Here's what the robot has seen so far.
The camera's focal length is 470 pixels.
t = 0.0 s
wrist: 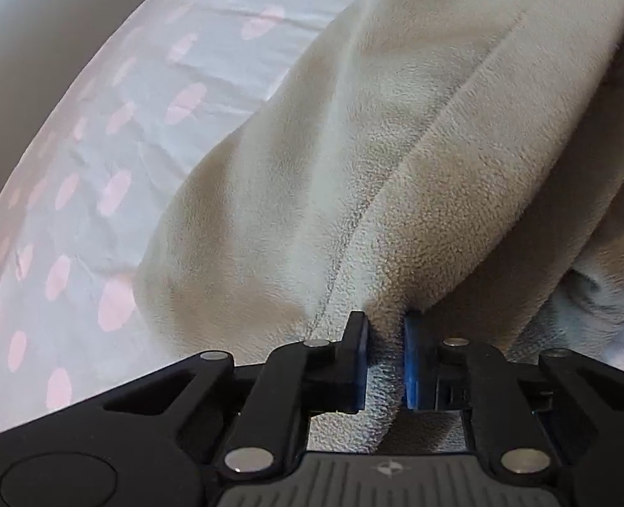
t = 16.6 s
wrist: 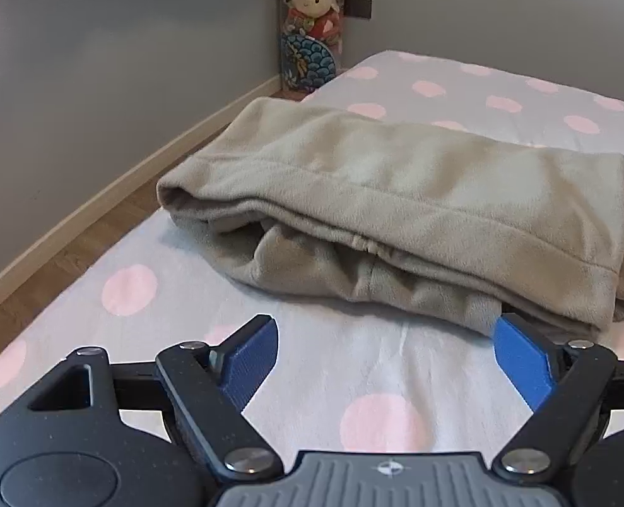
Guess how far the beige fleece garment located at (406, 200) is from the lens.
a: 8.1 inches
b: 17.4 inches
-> b: 17.4 inches
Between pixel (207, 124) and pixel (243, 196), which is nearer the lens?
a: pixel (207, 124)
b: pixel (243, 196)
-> b: pixel (243, 196)
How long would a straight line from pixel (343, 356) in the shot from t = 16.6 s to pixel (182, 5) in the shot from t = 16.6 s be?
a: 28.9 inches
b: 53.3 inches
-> b: 53.3 inches
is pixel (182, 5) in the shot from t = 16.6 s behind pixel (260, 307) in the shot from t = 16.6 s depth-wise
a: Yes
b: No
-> a: Yes
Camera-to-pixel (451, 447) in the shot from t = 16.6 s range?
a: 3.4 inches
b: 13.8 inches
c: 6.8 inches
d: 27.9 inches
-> b: 13.8 inches
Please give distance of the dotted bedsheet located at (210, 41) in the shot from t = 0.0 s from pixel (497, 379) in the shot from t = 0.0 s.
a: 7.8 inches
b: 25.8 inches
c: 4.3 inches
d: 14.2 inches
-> b: 25.8 inches
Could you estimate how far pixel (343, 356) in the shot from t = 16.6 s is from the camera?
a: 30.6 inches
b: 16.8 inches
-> b: 16.8 inches
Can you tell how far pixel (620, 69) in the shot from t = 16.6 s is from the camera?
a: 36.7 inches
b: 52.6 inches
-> b: 52.6 inches
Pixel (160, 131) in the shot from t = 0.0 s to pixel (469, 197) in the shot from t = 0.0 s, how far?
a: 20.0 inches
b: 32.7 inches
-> a: 20.0 inches
